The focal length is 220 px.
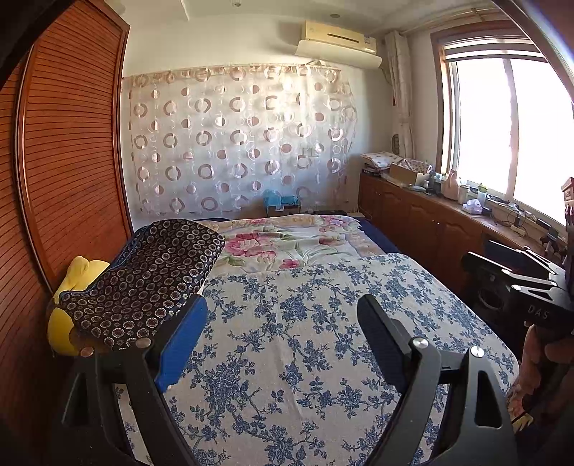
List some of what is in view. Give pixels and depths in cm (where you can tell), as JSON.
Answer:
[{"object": "yellow cloth", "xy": [72, 286]}, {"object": "blue-flowered cloth", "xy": [305, 340], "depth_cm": 30.0}]

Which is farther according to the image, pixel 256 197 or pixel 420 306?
pixel 256 197

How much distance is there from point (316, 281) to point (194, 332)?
358 mm

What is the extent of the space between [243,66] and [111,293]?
206.3 centimetres

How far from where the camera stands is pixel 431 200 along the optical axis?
127.6 cm

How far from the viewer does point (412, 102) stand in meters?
1.547

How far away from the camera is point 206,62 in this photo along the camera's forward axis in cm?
140.3

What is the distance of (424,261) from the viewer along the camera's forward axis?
1364mm

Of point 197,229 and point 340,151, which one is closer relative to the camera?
point 197,229

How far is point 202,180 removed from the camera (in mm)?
1871

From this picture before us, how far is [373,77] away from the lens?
1.689m

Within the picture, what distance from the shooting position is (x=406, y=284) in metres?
0.412

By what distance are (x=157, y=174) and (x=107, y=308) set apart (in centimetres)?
192.7

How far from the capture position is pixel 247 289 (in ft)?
1.327

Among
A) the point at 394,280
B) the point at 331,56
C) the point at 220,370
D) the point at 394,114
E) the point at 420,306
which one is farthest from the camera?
the point at 394,114

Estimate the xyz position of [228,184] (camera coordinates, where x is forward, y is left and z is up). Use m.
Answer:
(1.938, 0.489, 0.526)

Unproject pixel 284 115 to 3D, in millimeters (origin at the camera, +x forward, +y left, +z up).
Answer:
(1761, -22, 1140)

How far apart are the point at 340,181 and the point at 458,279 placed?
143.7 cm
